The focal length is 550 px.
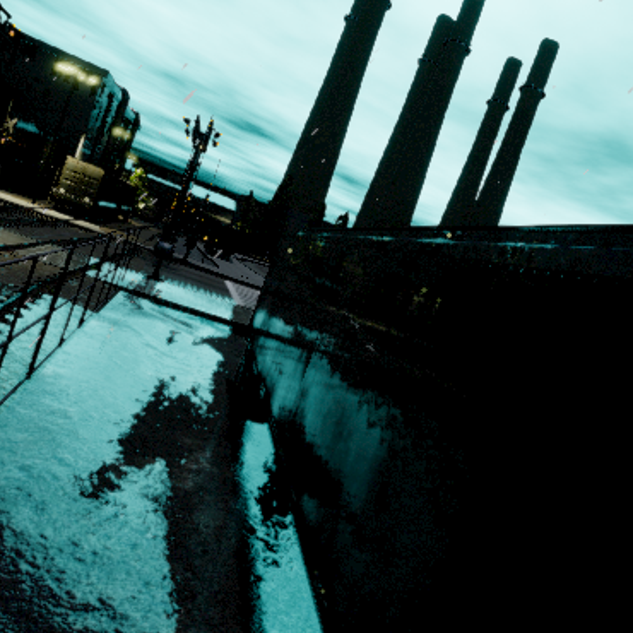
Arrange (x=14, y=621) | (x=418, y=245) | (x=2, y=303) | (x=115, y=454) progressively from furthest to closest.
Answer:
(x=2, y=303), (x=115, y=454), (x=14, y=621), (x=418, y=245)

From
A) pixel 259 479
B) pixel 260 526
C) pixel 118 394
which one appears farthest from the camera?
pixel 118 394

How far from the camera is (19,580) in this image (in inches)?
200

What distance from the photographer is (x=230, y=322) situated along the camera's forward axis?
20.9 metres

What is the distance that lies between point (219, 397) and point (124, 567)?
6.73 metres

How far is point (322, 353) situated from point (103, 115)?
270ft

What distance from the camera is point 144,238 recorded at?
49.0 meters

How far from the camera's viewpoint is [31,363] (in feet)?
29.1

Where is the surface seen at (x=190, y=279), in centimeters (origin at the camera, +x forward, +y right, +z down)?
(3251, -693, -206)

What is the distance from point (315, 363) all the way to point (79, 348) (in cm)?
692

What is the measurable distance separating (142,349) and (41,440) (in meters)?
6.53

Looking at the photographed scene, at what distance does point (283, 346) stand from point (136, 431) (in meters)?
2.64

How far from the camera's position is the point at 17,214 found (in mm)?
33315

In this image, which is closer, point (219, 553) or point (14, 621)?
point (14, 621)

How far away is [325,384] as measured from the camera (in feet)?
18.4

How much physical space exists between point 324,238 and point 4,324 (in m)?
6.36

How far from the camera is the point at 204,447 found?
938 centimetres

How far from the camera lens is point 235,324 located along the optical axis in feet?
68.6

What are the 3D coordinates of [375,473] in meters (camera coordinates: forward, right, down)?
(3.71, 0.41, 1.07)

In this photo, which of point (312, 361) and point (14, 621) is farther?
point (312, 361)

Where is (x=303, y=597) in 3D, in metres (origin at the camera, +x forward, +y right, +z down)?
(6.05, -0.12, 3.08)

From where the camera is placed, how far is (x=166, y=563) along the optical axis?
236 inches
